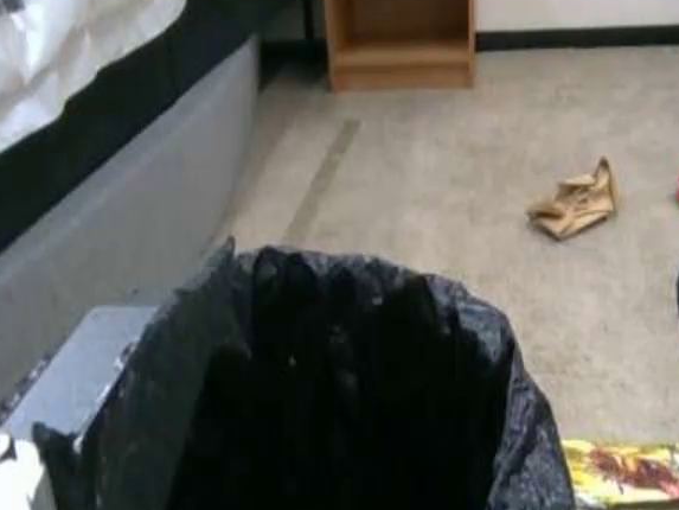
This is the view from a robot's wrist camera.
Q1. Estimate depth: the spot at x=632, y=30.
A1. 170.1 centimetres.

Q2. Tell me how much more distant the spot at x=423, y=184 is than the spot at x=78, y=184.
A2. 40.5 centimetres farther.

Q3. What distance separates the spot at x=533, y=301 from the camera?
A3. I'd say 80.5 centimetres.

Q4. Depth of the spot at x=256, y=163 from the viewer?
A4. It's about 129.9 centimetres away.

